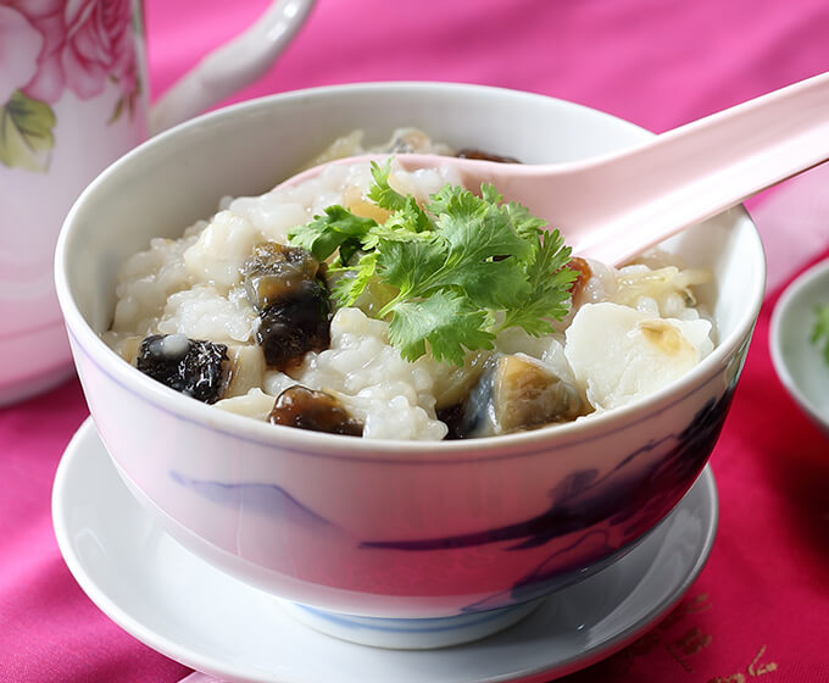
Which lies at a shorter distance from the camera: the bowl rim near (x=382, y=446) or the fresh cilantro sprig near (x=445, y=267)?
bowl rim
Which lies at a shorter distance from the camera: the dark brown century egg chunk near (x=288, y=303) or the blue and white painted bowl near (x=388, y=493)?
blue and white painted bowl
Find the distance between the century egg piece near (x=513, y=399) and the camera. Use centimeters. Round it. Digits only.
27
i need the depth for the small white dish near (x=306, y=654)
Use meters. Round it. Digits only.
0.28
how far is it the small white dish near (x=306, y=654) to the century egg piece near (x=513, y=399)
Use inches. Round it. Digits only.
2
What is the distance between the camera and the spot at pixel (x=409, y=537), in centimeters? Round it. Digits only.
25
